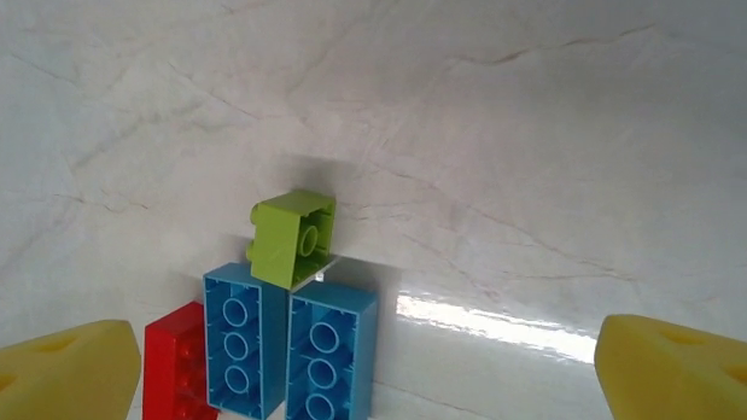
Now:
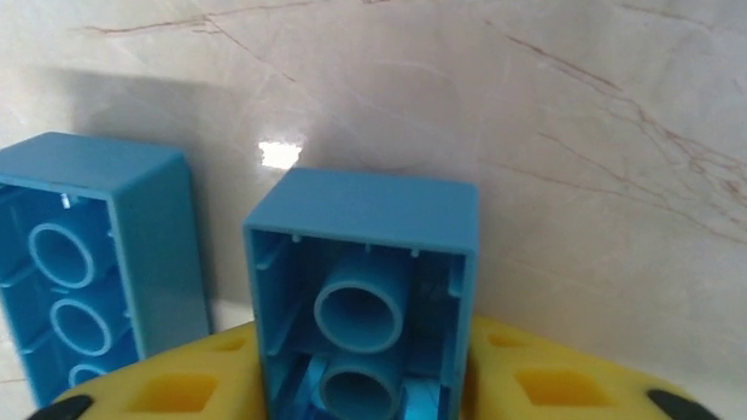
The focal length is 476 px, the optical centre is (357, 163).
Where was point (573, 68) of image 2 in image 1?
[425, 246]
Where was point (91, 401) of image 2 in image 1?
on the gripper
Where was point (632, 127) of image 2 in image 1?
[448, 269]
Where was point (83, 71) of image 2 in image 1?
[247, 238]
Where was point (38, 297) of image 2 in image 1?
[217, 334]
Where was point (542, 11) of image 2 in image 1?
[412, 226]
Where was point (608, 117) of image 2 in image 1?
[440, 265]
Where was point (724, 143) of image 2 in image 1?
[479, 276]
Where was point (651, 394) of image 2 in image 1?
on the gripper
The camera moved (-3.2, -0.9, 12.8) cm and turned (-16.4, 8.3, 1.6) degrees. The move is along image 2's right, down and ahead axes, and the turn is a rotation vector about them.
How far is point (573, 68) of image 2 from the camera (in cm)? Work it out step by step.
Match in image 1: (425, 246)
Lens distortion: small
Corrected for the turn = (425, 246) rotated by (16.4, -8.3, -1.6) degrees = (355, 107)
Disparity in x = 355 - 573 = -218 px
Pixels from centre = 355 - 357 = -2 px
Depth = (focal length · move right - pixels from centre · move ahead) / disparity = (476 · (-3.2) - (-2) · 12.8) / (-218) = (-1523.2 - (-25.6)) / (-218) = -1497.6 / (-218) = 6.9 cm
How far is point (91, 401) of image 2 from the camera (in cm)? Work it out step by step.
Match in image 1: it moves with the camera, so can't triangulate
Estimated depth ≈ 6.2 cm
